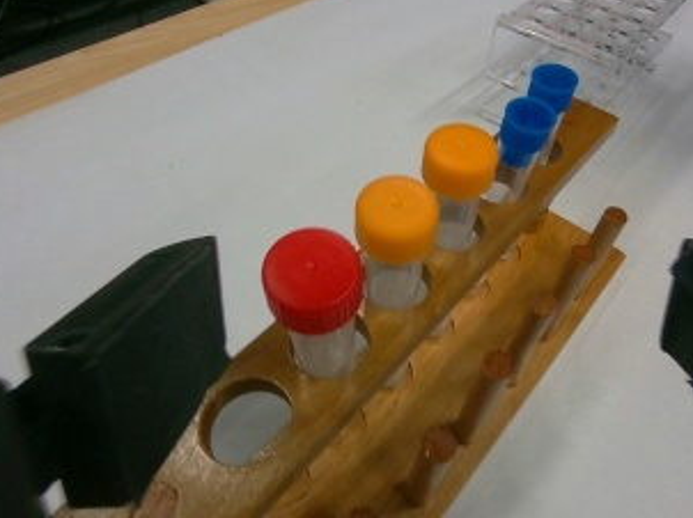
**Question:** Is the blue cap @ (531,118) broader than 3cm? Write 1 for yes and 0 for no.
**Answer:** 0

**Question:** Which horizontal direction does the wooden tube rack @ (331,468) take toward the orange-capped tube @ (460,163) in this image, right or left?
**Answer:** right

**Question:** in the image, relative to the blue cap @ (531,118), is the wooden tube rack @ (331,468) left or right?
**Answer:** left

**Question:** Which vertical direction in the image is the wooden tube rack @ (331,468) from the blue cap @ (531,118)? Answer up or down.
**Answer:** down

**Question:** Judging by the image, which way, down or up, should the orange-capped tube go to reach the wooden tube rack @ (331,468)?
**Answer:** down

